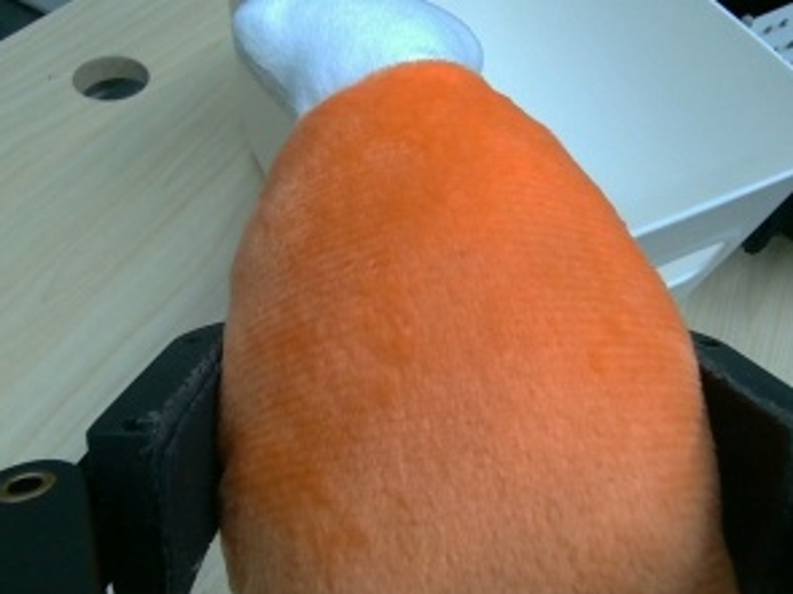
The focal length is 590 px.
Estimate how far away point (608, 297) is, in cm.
6.6
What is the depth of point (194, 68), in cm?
41.4
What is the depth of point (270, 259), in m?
0.072
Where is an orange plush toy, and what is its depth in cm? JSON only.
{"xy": [471, 493], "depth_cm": 5.6}
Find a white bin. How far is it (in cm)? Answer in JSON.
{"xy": [697, 127], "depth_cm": 28.0}
